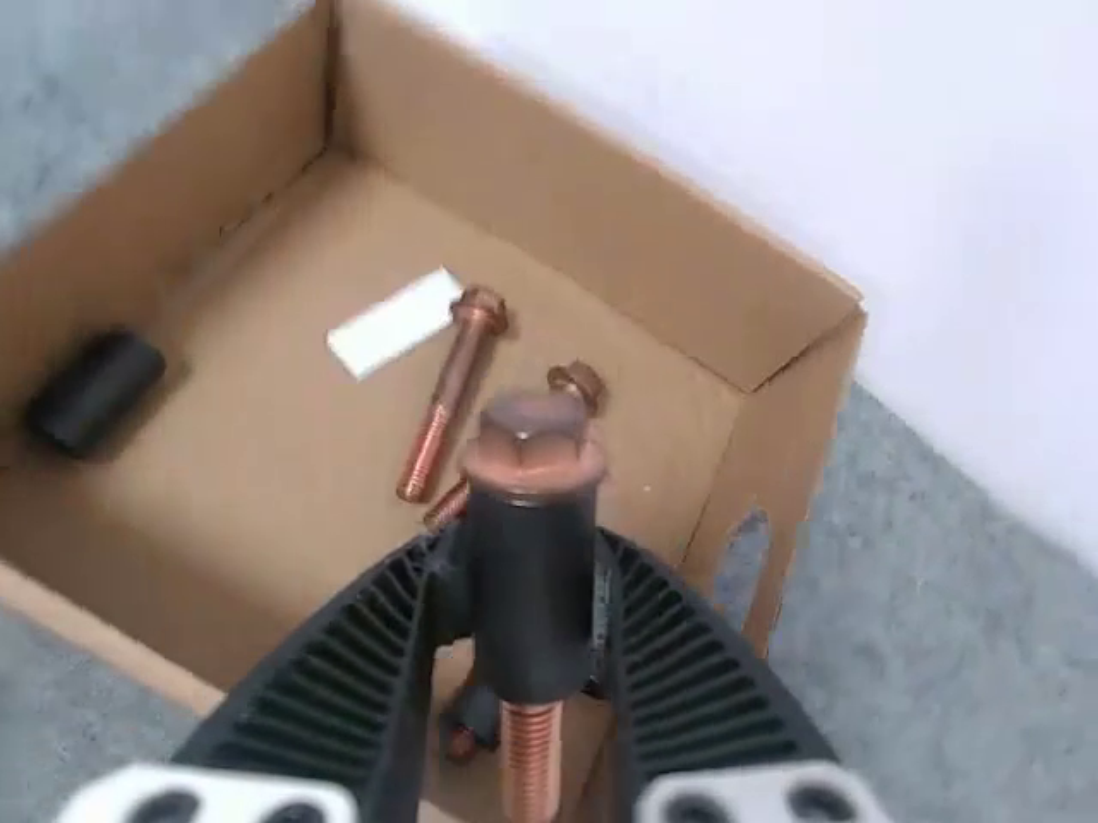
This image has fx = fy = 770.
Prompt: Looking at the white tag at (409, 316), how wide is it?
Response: about 1.8 cm

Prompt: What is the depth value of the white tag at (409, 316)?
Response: about 26.1 cm

